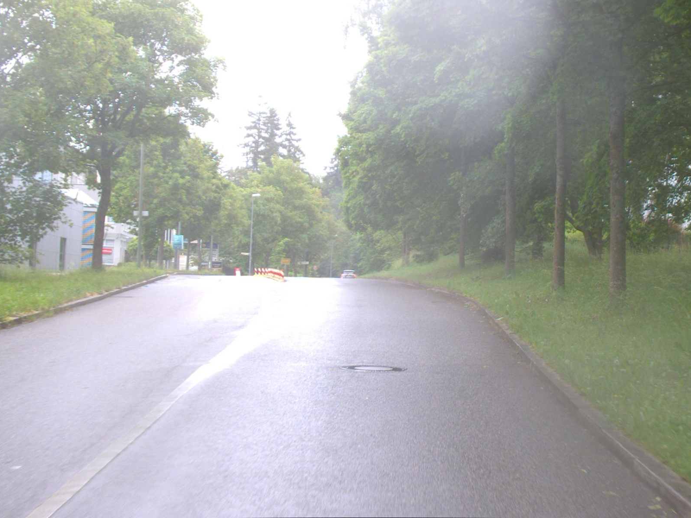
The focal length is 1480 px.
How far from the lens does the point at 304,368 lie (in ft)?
52.2

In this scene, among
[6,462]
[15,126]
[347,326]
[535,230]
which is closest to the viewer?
[6,462]

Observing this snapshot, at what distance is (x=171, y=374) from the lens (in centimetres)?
1533

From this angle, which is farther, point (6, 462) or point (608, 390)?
point (608, 390)

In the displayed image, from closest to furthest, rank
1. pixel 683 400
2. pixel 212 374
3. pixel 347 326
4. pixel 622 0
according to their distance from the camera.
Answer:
pixel 683 400 < pixel 212 374 < pixel 622 0 < pixel 347 326

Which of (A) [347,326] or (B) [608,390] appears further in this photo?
(A) [347,326]

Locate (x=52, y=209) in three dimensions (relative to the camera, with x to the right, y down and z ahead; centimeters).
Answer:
(-803, -134, 4064)

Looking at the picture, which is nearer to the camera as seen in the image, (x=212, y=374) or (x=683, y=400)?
(x=683, y=400)

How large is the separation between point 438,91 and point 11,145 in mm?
12663

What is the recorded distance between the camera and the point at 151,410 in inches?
484

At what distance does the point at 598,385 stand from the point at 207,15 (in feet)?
137

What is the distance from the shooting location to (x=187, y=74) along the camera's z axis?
50056 millimetres

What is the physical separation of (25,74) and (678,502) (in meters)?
36.5

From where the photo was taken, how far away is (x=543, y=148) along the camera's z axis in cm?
4308

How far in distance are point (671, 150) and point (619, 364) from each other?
18130mm

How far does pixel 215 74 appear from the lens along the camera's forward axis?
2034 inches

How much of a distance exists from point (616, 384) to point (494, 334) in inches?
365

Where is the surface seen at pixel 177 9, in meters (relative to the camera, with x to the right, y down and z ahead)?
(-5.82, -8.58, 51.22)

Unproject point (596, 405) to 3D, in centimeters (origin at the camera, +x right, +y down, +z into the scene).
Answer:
(213, 123, 1251)

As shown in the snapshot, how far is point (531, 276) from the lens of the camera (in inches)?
1573

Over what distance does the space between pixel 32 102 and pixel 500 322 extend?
17.5m

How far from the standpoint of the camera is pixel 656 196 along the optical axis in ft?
90.3

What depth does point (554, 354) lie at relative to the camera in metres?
17.3
